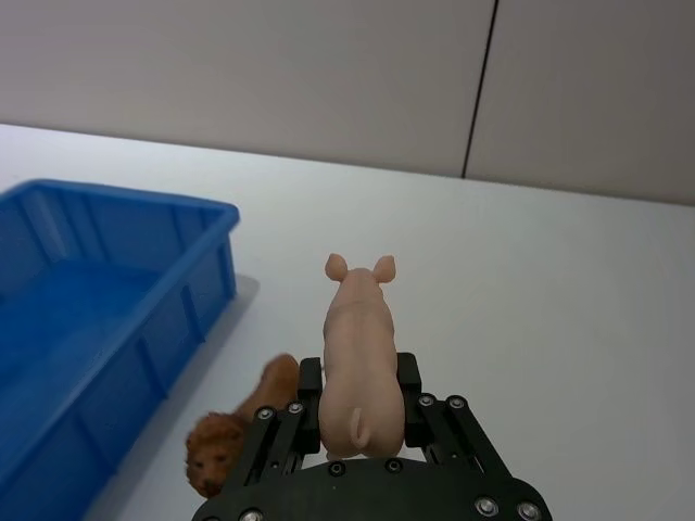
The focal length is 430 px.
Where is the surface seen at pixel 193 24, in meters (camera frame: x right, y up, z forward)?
(-0.173, 0.270, 0.483)

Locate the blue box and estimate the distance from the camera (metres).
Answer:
(98,325), 0.301 metres

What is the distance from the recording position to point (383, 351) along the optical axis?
0.16m

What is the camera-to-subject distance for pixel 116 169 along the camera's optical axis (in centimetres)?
50.6

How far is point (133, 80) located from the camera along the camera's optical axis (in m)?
0.54

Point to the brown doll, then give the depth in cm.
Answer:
[235, 434], 16.5 cm

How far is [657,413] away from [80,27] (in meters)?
0.68

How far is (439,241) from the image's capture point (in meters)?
0.40

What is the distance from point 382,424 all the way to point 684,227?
448 millimetres

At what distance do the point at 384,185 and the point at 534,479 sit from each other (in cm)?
33.8

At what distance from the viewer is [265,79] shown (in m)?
0.50

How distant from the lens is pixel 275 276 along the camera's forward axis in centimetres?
35.5

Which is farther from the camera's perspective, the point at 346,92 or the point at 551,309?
the point at 346,92

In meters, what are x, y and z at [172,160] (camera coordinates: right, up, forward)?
(-0.215, 0.125, 0.529)

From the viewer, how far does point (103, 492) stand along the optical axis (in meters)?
0.21

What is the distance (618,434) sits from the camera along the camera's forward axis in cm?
24.3

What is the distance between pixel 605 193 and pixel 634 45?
15.5cm

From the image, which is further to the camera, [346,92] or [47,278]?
[346,92]

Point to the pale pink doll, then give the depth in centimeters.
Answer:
(358, 347), 15.5 centimeters

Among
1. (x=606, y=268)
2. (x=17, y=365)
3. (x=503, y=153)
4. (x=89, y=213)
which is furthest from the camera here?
(x=503, y=153)
